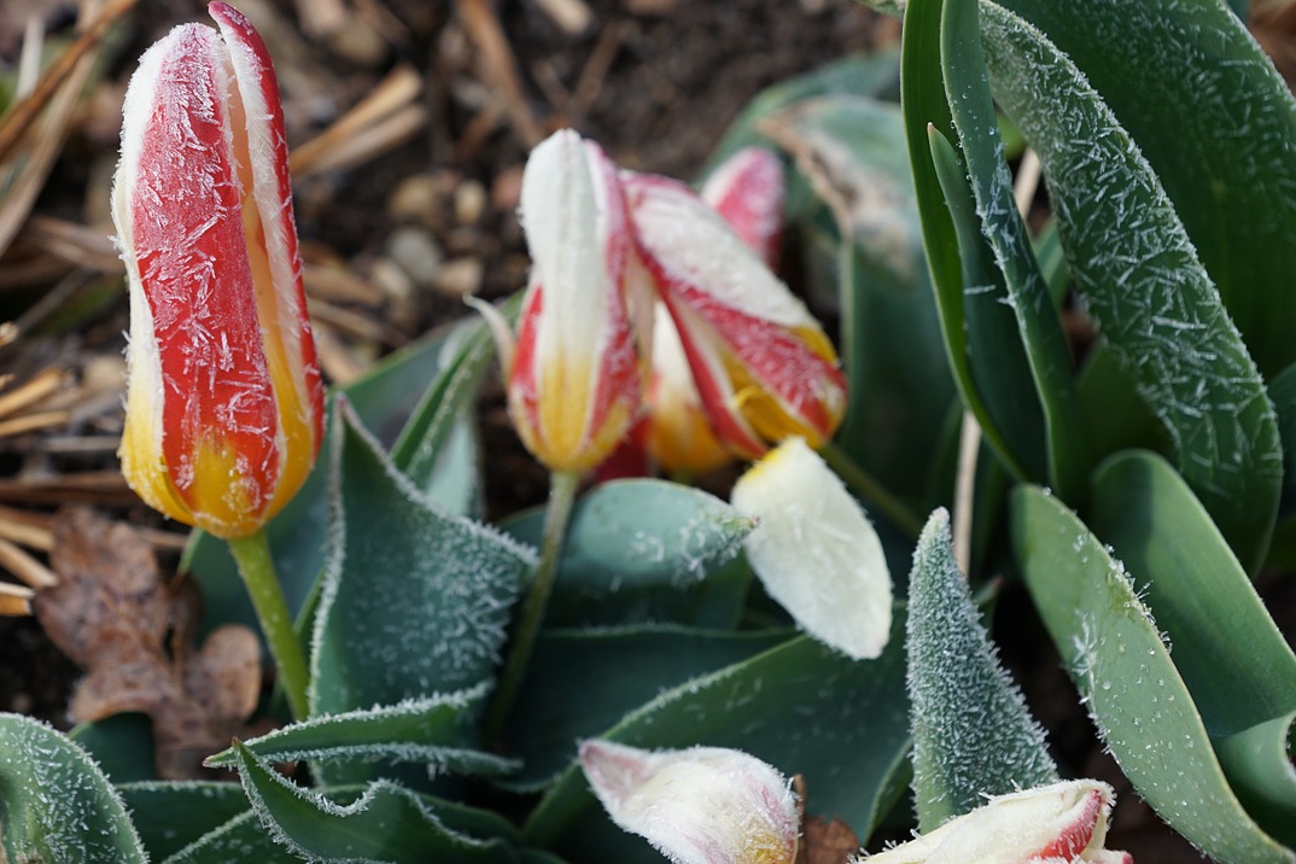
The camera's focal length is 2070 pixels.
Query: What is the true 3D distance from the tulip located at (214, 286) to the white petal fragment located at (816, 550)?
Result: ~8.6 cm
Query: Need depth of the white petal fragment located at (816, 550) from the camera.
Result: ~26.2 cm
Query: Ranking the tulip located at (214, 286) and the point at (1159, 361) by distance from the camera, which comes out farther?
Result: the point at (1159, 361)
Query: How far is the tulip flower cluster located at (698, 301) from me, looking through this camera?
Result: ~26.7 cm
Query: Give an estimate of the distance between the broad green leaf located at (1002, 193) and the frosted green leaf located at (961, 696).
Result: ~5.8 cm
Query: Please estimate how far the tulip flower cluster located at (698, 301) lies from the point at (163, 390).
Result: ~7.4 cm
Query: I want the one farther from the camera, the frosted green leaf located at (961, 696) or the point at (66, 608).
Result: the point at (66, 608)
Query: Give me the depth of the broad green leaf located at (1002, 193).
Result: ~23.9 cm
